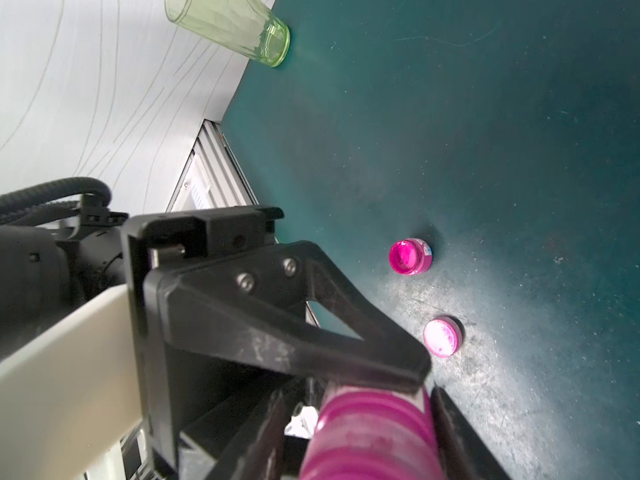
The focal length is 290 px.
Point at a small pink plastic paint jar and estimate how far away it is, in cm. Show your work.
Position in the image: (411, 254)
Edge pixels: (389, 262), (431, 251)
Apparent size = √((431 - 389)² + (262 - 251)²) = 43 px
True size ≈ 4.0 cm
Distance = focal length × true size / apparent size = 290 × 4.0 / 43 = 27.0 cm
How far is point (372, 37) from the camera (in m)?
0.335
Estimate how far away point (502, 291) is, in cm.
24.7
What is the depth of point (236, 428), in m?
0.105
